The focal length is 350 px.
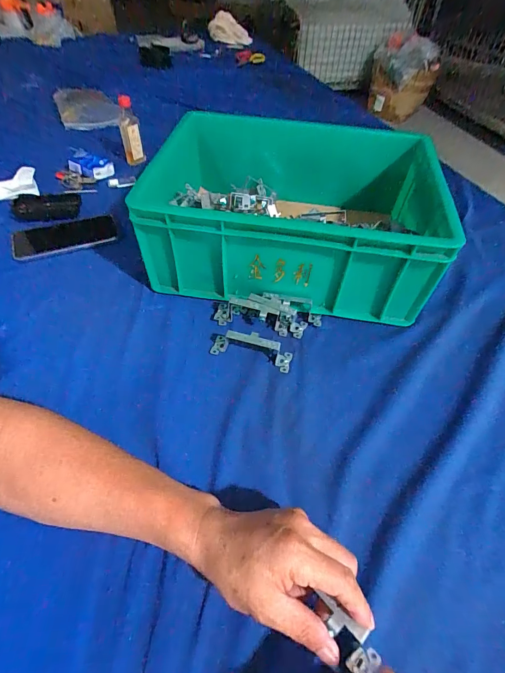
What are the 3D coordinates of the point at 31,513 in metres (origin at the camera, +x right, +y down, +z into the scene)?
(-0.192, 0.154, 0.300)

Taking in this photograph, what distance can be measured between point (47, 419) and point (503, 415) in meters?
0.49

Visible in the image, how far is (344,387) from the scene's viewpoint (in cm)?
43.4

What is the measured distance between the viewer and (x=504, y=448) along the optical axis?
0.38 metres

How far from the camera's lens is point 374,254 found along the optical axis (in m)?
0.42

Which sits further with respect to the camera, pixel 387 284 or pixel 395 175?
pixel 395 175

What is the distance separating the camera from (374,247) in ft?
1.36

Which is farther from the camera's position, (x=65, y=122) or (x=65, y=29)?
(x=65, y=29)

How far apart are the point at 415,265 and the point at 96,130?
763 mm

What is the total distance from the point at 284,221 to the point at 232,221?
60mm

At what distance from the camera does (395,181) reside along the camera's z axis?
634 millimetres

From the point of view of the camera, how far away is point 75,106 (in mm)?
830

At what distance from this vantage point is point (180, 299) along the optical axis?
1.714 feet

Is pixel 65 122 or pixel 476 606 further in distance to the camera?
pixel 65 122

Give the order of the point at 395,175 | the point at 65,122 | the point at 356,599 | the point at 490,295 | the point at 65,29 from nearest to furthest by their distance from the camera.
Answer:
the point at 356,599 → the point at 490,295 → the point at 395,175 → the point at 65,122 → the point at 65,29

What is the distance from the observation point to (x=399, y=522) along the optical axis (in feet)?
1.10

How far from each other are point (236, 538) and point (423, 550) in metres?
0.19

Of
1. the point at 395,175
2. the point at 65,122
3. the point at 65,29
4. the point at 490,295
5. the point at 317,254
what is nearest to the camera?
the point at 317,254

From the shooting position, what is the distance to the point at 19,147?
118.3 centimetres

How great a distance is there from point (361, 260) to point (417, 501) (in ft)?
0.90

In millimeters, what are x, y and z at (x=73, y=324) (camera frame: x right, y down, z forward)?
(-252, -17, 497)

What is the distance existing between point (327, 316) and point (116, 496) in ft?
1.15

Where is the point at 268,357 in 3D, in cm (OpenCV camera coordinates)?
(2.1, 2.8, 46.0)
